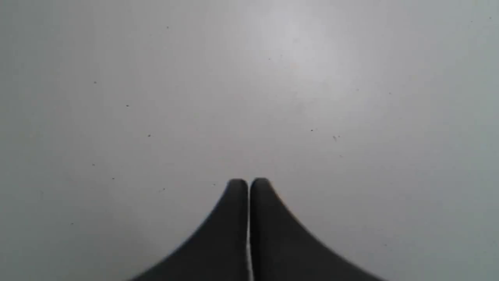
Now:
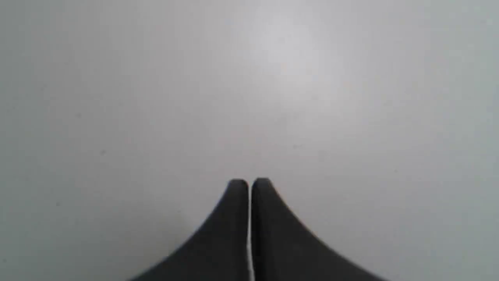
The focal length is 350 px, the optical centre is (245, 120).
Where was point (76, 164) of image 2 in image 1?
[127, 145]
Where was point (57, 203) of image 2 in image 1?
[112, 179]
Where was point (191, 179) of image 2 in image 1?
[223, 158]
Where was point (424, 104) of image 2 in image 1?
[423, 94]
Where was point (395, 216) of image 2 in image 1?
[396, 189]
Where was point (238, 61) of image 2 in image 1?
[262, 57]
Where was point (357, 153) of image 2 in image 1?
[364, 136]
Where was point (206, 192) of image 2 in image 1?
[236, 169]
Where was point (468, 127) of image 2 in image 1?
[461, 113]
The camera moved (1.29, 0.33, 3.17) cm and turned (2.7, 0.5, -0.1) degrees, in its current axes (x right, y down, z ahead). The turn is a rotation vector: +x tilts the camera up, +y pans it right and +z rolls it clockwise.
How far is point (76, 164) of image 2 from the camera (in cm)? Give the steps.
Match in image 1: (127, 145)
Lens distortion: small
Corrected for the turn = (127, 145) rotated by (-2.7, -0.5, 0.1) degrees = (123, 162)
Disparity in x = 123 − 76 = 47 px
Pixels from centre = 123 − 245 = -122 px
Depth = (focal length × move right − pixels from centre × move ahead) ÷ disparity = (350 × 1.29 − (-122) × 3.17) ÷ 47 = (451.5 − (-386.74)) ÷ 47 = 838.24 ÷ 47 = 17.8 cm
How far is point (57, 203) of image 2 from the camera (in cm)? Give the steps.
Match in image 1: (112, 179)
Lens distortion: small
Corrected for the turn = (112, 179) rotated by (-2.7, -0.5, 0.1) degrees = (107, 196)
Disparity in x = 107 − 57 = 50 px
Pixels from centre = 107 − 245 = -138 px
Depth = (focal length × move right − pixels from centre × move ahead) ÷ disparity = (350 × 1.29 − (-138) × 3.17) ÷ 50 = (451.5 − (-437.46)) ÷ 50 = 888.96 ÷ 50 = 17.8 cm
